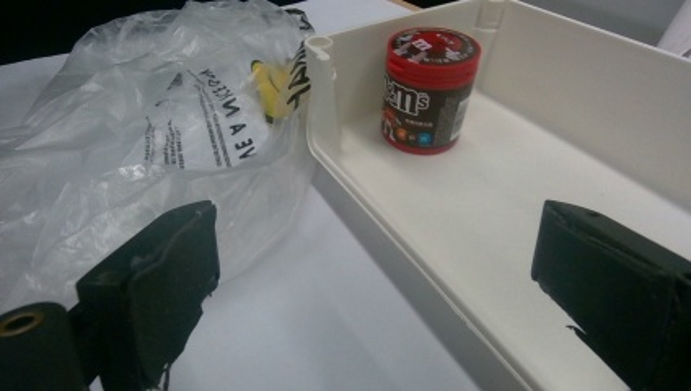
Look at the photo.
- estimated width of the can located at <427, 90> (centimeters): 5.7
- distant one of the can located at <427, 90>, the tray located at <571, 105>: tray
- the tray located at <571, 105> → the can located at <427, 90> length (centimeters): 13.6
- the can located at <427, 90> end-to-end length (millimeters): 91
